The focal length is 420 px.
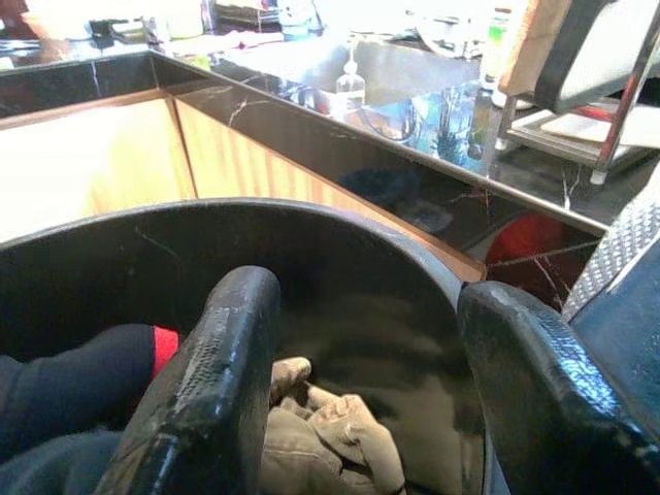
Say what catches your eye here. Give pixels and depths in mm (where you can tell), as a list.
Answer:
- red cuff (164, 349): 220 mm
- beige cloth (330, 432): 254 mm
- sink (360, 72)

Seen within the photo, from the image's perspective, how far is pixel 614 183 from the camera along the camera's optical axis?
0.39 metres

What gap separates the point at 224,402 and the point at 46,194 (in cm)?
123.4

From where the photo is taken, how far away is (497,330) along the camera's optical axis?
0.262 ft

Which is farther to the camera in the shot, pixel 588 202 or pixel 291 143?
pixel 291 143

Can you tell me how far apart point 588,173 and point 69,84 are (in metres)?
1.10

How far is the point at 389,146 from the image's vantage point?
1.663ft

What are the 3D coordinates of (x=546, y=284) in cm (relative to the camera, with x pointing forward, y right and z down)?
(39.7, 20.2, 3.4)

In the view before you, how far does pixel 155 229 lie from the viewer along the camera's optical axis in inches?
10.43

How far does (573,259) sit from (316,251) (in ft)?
0.79

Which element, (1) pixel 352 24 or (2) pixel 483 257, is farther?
(1) pixel 352 24

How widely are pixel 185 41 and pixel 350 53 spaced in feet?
1.48

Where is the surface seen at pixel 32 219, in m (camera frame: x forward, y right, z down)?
(1.059, -0.765, -0.074)

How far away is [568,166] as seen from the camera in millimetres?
418

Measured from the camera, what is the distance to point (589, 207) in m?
0.36

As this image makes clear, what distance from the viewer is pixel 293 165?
2.437 feet

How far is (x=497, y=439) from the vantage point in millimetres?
83
